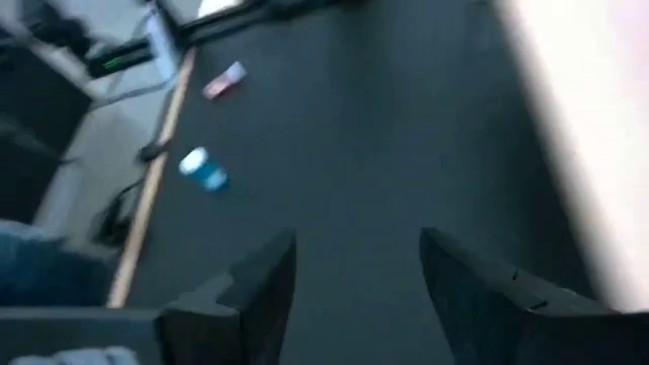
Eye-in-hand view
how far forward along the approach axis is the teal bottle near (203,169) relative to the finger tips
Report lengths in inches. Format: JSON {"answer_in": 12.4}
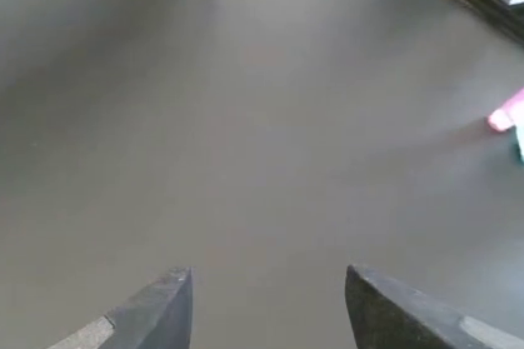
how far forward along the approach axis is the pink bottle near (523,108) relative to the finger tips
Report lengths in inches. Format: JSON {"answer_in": 12.2}
